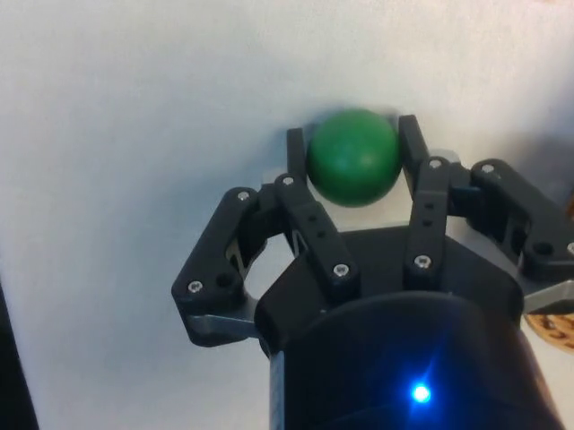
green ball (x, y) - (352, 157)
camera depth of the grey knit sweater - not in frame
